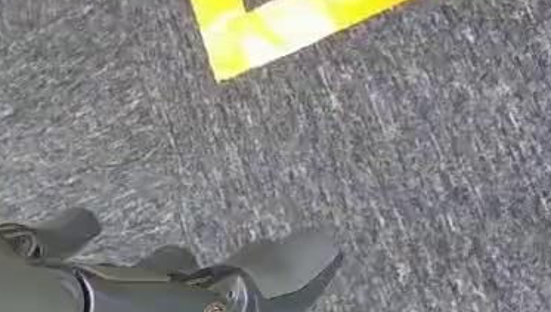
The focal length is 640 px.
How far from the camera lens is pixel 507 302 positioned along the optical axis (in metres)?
0.628

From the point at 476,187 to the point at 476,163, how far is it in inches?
0.85

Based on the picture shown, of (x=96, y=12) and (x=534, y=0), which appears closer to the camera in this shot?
(x=534, y=0)

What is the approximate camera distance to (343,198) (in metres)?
0.684

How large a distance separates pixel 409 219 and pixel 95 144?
0.403 meters

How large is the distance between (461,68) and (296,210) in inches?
8.69

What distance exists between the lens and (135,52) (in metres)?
0.783

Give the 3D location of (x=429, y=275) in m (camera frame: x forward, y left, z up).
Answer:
(0.653, -0.141, -0.111)

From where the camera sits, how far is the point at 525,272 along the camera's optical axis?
0.620m

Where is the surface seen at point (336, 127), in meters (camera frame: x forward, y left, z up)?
(0.682, -0.060, 0.031)

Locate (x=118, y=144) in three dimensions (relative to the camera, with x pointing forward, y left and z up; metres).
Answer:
(0.800, 0.200, 0.015)

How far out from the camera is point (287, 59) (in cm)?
69.9

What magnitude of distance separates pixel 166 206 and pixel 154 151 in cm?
6.8

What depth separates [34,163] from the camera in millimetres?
862

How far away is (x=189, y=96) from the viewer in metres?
0.753

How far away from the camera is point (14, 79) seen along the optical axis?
0.874 metres

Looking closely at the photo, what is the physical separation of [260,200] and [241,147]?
0.205ft

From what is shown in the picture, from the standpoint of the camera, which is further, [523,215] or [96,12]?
[96,12]

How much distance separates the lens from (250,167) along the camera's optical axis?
725 millimetres

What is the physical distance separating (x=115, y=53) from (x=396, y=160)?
1.221 feet
